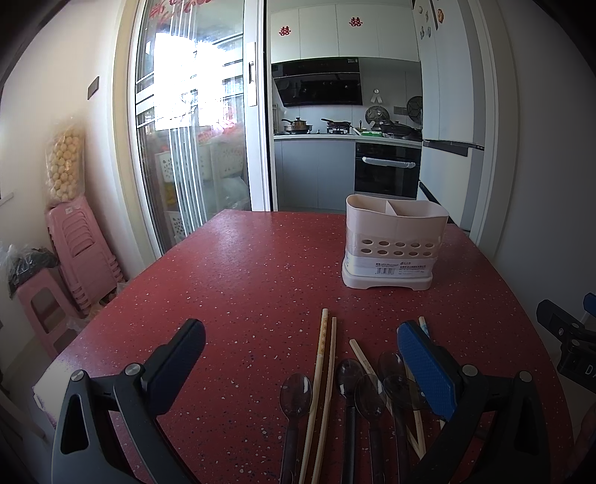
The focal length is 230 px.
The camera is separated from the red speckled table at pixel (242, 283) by 37.2 centimeters.
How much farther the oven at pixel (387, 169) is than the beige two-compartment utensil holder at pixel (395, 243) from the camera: 144.1 centimeters.
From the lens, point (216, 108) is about 58.8 centimeters away.
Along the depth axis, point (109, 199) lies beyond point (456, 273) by 49.9 centimeters.
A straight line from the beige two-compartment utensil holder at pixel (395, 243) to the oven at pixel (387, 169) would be 170.7 centimeters long.
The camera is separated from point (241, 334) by 27.5 centimeters.
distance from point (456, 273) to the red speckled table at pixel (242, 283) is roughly 39.3 centimeters
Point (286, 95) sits 201.7 centimeters from the camera.
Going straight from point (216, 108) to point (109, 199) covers 80.2 centimeters.
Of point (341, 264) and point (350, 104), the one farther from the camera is point (350, 104).
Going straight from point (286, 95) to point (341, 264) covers 235.8 centimeters.
